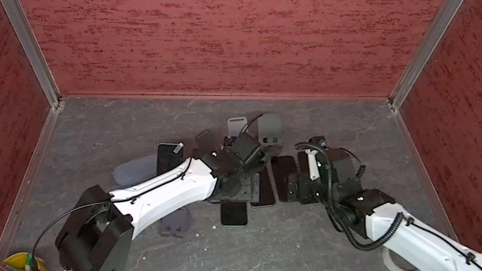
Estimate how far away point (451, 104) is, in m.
1.000
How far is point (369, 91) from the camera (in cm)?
125.8
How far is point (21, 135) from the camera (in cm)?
107.9
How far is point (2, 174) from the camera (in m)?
0.975
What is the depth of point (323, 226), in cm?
94.0
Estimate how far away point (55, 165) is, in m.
1.064
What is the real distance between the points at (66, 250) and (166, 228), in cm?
41.6
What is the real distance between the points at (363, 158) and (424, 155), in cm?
21.3
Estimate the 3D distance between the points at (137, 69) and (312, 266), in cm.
78.2
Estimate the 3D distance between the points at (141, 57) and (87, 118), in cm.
27.3
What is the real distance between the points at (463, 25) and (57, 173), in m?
1.196
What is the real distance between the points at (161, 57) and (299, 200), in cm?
62.2
